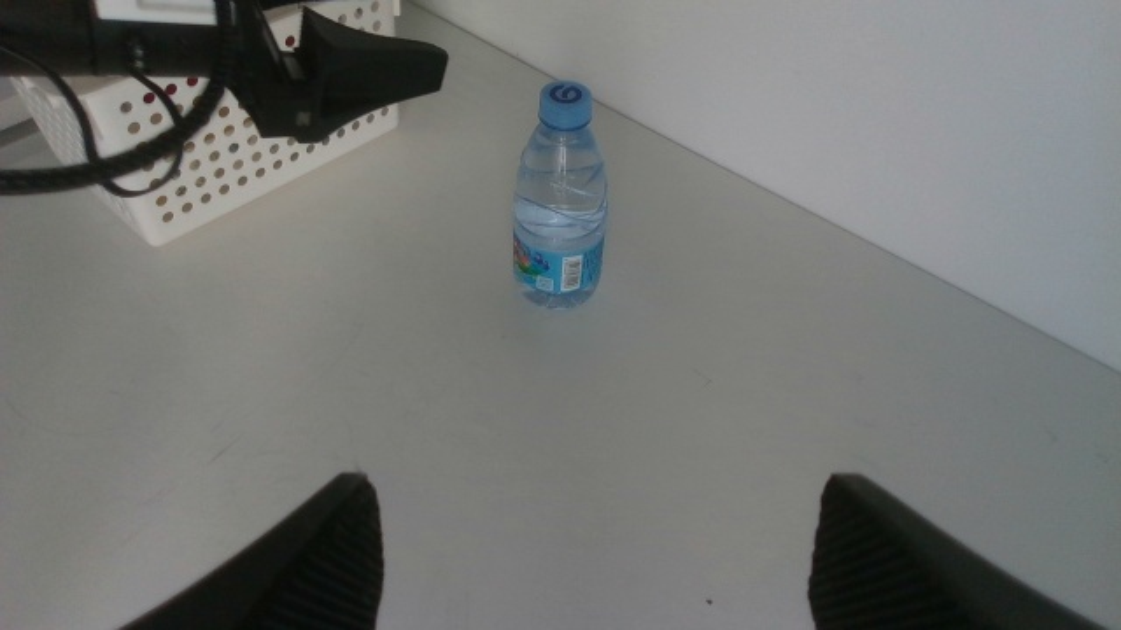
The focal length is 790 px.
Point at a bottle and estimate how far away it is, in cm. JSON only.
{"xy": [563, 175], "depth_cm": 49.8}
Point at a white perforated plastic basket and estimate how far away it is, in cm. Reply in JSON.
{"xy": [239, 163], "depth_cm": 60.1}
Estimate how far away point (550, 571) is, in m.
0.448
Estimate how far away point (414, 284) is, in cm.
59.5
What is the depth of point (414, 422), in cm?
51.1
